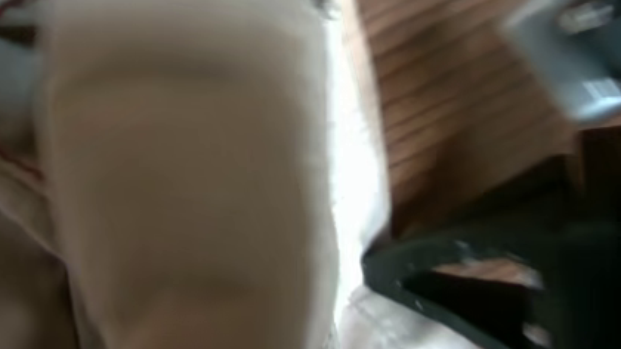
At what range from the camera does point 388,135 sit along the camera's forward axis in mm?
205

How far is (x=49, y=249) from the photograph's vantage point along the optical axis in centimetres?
15.6

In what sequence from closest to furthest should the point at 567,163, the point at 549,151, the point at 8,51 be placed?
the point at 8,51, the point at 567,163, the point at 549,151

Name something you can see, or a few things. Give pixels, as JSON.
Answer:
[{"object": "shorts", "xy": [188, 204]}]

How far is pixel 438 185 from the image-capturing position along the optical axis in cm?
21.7

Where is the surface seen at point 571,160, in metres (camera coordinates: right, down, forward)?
(0.088, -0.005, 0.175)

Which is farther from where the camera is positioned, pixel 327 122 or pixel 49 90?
pixel 327 122

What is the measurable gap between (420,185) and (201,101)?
10.2 centimetres

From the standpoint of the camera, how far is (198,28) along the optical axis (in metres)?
0.164

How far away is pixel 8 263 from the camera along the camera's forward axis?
6.04 inches

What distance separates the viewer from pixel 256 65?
175 millimetres

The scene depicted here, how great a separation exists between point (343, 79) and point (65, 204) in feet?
0.372

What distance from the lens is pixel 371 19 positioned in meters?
0.196

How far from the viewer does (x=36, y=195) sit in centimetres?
15.3

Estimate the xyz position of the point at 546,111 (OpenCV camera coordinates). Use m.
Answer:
(0.107, -0.029, 0.234)

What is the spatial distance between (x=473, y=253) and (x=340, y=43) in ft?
0.300

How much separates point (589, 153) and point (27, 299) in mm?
198

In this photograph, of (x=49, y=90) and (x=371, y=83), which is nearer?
(x=49, y=90)
